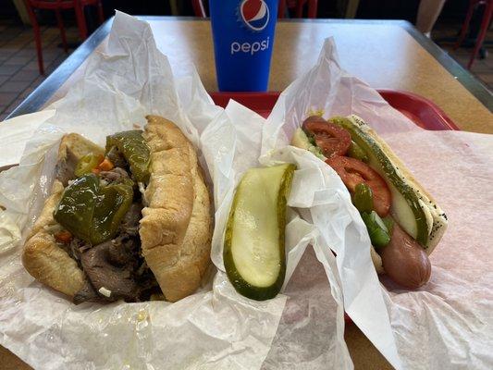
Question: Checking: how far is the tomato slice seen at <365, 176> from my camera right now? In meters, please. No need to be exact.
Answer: 0.49

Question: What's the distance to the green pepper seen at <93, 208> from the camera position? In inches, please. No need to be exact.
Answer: 16

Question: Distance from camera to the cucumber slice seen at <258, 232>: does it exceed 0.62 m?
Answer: no

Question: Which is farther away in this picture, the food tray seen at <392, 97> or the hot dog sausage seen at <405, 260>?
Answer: food tray

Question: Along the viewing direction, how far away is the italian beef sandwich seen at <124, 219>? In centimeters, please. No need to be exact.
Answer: 41

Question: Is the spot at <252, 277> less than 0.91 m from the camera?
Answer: yes

